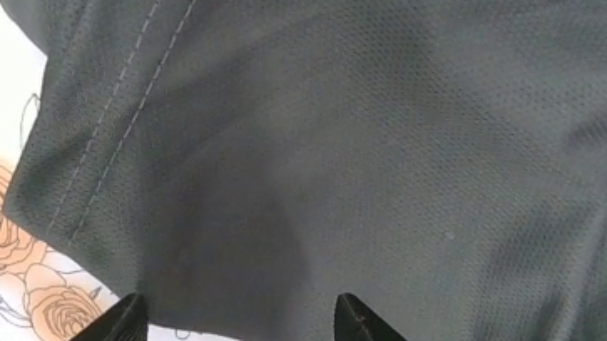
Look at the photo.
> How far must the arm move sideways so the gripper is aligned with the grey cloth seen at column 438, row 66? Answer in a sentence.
With respect to the gripper tips, the lateral displacement of the grey cloth seen at column 438, row 66 is 4.1 centimeters right.
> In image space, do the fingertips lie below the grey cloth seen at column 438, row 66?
Yes.
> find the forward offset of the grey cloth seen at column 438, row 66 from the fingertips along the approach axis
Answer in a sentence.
The fingertips would come level with the grey cloth seen at column 438, row 66 after a forward move of 2.9 centimeters.
